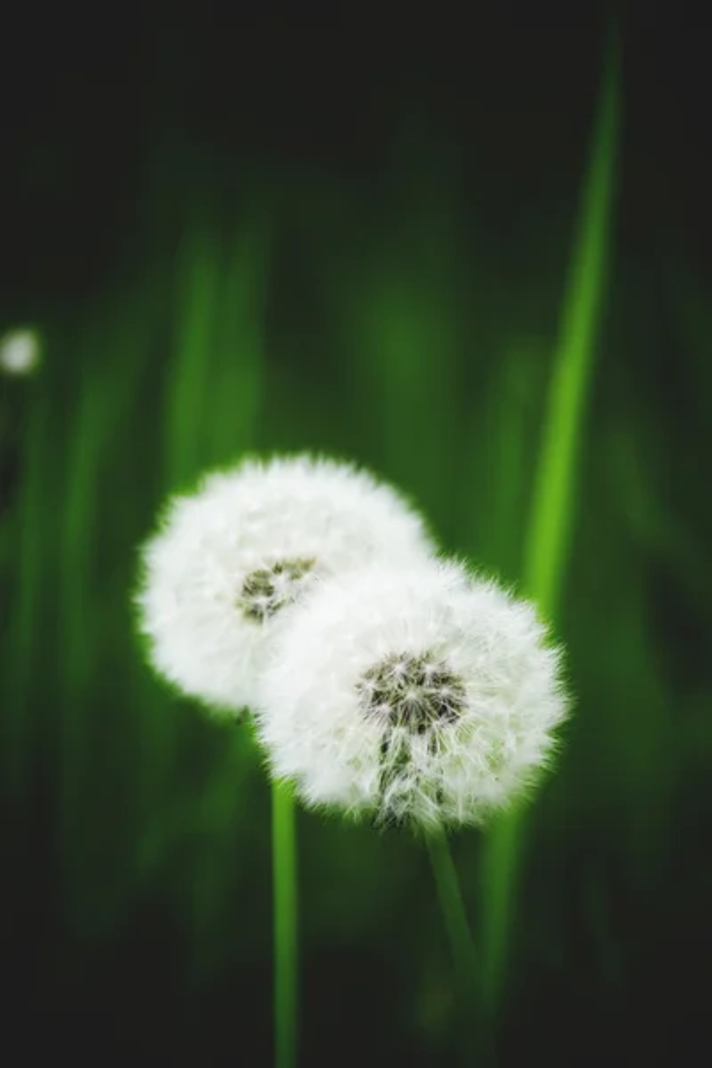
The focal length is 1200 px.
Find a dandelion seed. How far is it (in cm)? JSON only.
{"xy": [410, 696], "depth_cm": 15.9}
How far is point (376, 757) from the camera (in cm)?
15.6
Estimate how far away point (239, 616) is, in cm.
18.4
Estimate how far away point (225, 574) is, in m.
0.19
